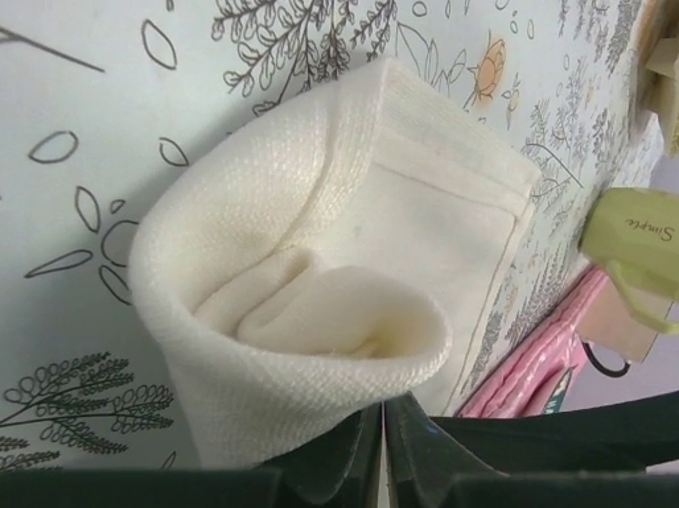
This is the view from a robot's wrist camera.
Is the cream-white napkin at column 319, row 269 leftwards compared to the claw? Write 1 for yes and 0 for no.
1
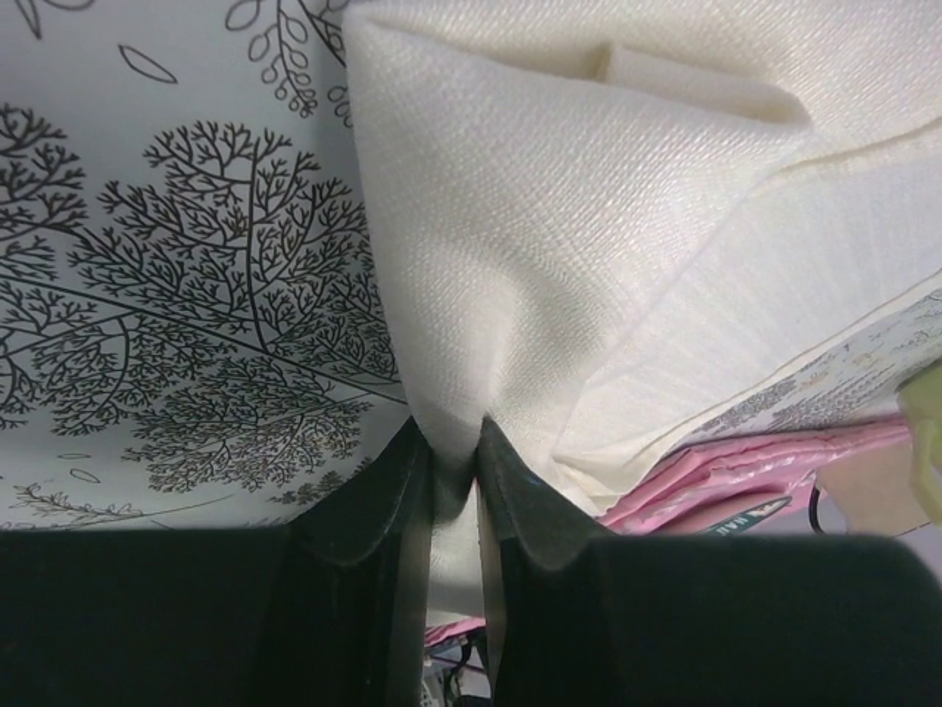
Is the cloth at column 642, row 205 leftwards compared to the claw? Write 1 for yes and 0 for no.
0
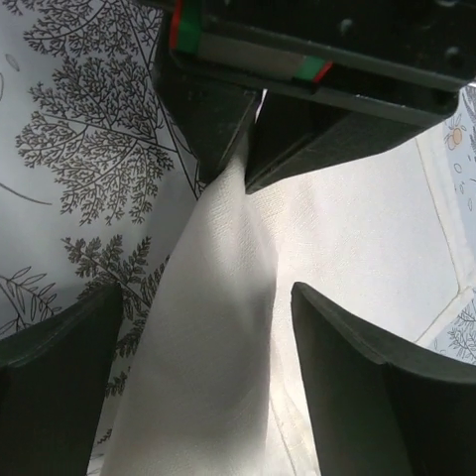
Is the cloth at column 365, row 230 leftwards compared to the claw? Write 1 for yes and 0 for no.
0
